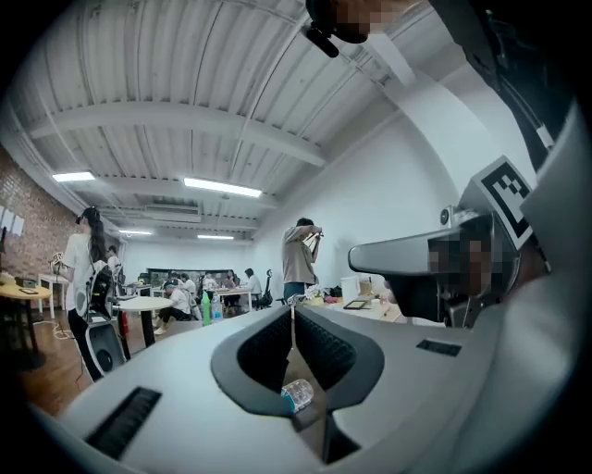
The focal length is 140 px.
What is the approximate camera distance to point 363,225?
1.737 meters

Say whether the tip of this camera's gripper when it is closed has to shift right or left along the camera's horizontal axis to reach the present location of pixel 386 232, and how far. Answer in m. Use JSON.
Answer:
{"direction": "right", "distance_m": 1.091}

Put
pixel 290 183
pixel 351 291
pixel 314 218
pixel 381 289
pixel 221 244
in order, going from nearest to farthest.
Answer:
1. pixel 351 291
2. pixel 381 289
3. pixel 314 218
4. pixel 290 183
5. pixel 221 244

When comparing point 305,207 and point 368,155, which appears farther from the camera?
point 305,207

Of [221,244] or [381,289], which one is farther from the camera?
[221,244]

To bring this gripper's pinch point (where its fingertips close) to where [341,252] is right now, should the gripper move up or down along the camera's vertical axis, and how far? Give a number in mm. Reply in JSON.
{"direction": "down", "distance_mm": 215}

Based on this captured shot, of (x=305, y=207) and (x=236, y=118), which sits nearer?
(x=236, y=118)

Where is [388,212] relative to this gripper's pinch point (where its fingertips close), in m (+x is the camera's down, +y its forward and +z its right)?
(-0.316, 1.355, 1.117)

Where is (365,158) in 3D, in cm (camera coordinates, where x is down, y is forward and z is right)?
(-105.0, 166.7, 98.8)

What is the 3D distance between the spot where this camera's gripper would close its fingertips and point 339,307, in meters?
0.832

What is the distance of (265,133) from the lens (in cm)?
157.8

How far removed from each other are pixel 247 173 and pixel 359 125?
217.5 cm

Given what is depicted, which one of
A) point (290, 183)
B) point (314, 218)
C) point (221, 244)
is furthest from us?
point (221, 244)

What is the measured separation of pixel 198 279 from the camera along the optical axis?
170.84 inches

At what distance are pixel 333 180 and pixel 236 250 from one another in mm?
4351

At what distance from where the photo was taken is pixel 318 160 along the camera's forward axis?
6.792 feet

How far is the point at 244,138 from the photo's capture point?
1.522 metres

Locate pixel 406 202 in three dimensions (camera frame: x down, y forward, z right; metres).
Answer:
(-0.361, 1.293, 1.254)

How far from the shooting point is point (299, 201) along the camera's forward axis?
2932 mm

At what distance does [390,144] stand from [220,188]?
97.98 inches

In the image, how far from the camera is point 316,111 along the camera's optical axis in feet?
4.989

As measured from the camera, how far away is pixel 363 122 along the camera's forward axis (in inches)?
59.97

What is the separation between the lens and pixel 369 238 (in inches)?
65.70

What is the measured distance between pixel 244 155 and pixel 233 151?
208 millimetres

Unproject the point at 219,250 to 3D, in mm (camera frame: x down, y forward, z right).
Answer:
(596, 4833, -2795)

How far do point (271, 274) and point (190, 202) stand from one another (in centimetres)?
300.2

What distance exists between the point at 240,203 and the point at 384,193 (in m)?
2.932
